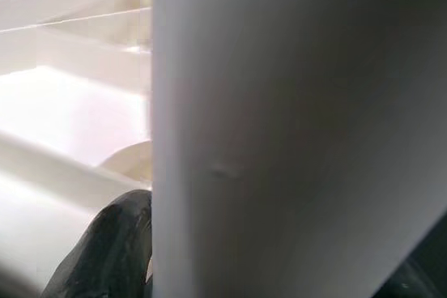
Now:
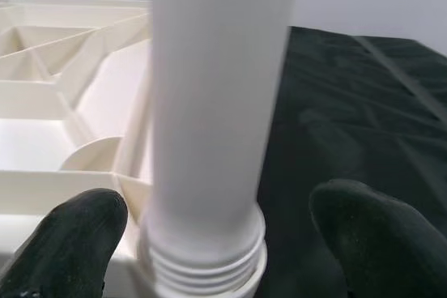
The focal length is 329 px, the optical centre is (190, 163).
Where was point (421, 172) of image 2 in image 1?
out of view
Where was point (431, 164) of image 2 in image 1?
out of view
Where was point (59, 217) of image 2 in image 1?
on the gripper
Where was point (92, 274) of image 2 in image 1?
on the gripper
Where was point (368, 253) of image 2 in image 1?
on the gripper
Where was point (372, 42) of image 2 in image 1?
out of view
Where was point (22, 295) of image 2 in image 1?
on the gripper
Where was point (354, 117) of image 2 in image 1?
out of view
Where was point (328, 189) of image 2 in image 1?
on the gripper
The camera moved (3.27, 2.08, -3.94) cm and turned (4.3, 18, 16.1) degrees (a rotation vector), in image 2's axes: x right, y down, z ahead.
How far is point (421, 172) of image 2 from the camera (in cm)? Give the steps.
Same point in image 1: out of view, so can't triangulate
Depth by eye: about 27.7 cm
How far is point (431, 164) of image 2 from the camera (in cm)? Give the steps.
Same point in image 1: out of view, so can't triangulate
Depth by eye: about 29.1 cm
